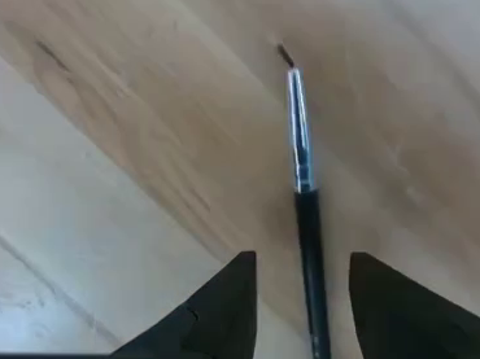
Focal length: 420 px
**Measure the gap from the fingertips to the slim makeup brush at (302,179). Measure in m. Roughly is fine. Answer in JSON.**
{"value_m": 0.02}

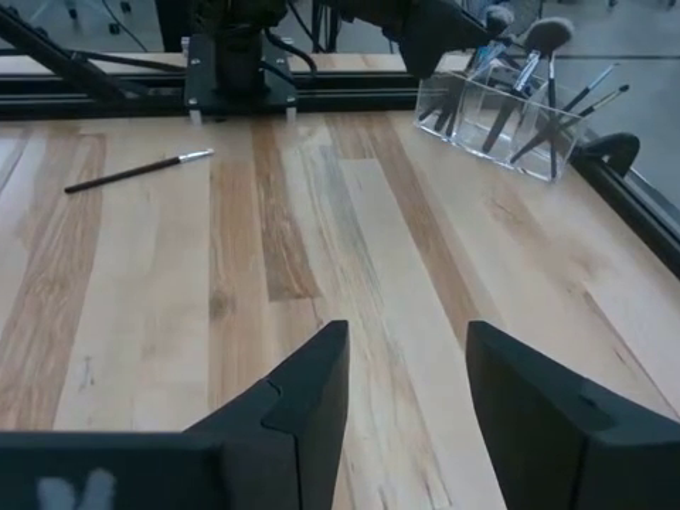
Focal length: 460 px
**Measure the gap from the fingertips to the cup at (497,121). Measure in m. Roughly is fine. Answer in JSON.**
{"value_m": 0.44}

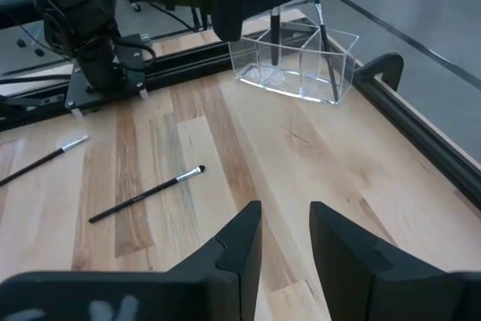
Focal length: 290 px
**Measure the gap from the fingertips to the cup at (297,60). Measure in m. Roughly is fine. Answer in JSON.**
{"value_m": 0.33}

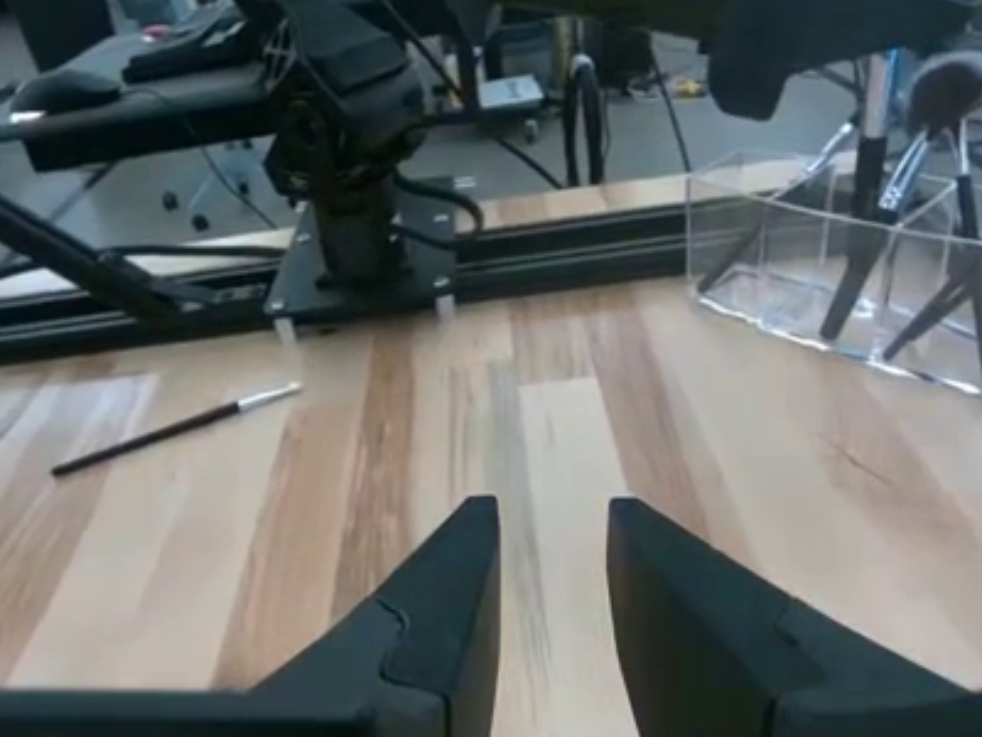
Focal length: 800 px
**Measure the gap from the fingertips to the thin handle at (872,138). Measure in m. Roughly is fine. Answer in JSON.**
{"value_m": 0.38}

